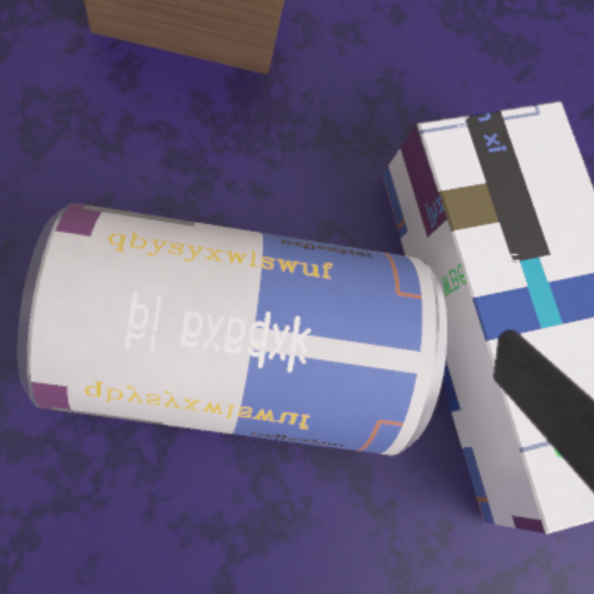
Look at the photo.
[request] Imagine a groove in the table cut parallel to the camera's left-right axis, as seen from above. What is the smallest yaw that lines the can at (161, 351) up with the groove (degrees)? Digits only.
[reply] 6
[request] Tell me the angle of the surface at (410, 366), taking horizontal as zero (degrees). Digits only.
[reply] 16
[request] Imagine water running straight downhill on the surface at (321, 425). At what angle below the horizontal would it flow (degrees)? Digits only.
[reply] 59
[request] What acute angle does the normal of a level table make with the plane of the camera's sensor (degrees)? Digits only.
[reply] 72
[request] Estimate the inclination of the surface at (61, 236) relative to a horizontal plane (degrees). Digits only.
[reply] 24
